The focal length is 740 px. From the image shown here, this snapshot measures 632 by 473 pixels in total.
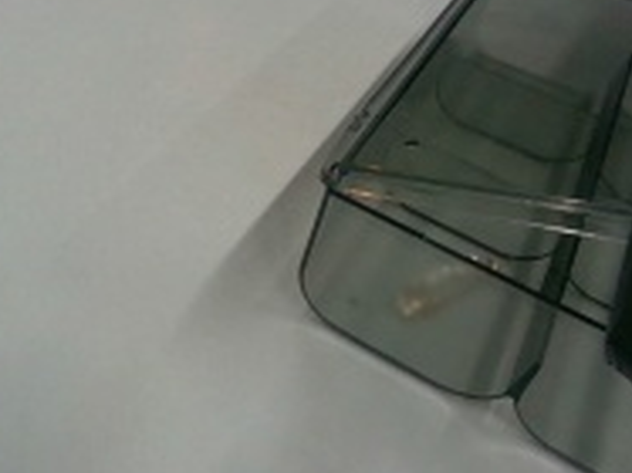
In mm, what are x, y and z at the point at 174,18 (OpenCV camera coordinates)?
(-60, -93, 304)

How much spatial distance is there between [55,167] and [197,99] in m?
0.066

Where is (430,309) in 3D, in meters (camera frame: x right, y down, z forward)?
(0.027, 0.018, 0.189)

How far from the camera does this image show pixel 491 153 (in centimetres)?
28.6

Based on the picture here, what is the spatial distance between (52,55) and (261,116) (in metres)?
0.084

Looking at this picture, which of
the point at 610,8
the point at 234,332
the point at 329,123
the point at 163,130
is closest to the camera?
the point at 234,332

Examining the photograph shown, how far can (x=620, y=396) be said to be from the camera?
0.181 m

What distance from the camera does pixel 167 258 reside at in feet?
0.696

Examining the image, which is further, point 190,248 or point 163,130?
point 163,130

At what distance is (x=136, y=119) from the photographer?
25.2 cm

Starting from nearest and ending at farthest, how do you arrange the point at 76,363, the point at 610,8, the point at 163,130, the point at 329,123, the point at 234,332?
the point at 76,363, the point at 234,332, the point at 163,130, the point at 329,123, the point at 610,8

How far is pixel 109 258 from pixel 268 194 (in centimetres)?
6.0

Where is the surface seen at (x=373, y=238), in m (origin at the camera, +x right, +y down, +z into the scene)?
(0.013, 0.000, 0.183)

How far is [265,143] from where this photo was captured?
0.261m

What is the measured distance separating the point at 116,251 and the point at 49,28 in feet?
0.398

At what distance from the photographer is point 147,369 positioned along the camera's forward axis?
185 mm

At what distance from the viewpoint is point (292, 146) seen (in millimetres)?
262

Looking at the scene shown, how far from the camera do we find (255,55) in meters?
0.299

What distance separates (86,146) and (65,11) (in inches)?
3.44

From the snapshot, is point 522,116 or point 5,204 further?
point 522,116

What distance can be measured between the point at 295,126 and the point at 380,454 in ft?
0.417

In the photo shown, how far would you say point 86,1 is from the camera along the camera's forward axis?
29.8 centimetres

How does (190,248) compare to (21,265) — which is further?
(190,248)
